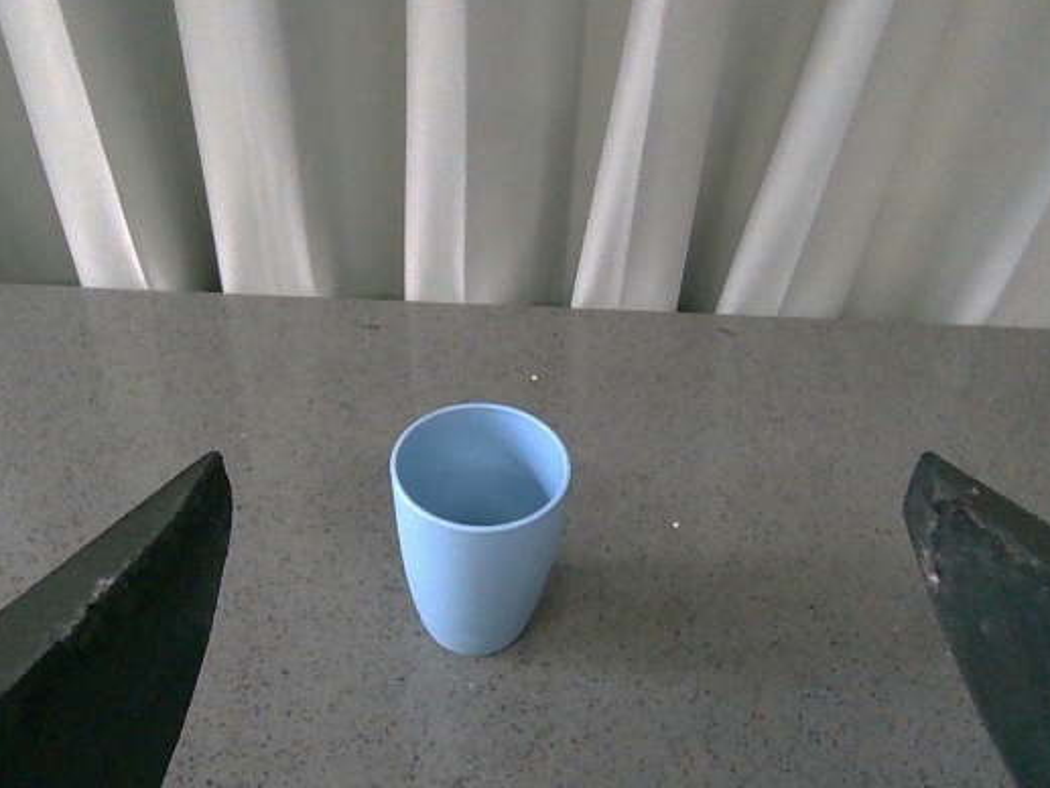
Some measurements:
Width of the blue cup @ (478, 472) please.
6.8 cm or so.
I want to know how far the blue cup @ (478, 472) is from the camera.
The depth is 40.0 cm.
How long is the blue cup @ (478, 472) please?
Approximately 11.8 cm.
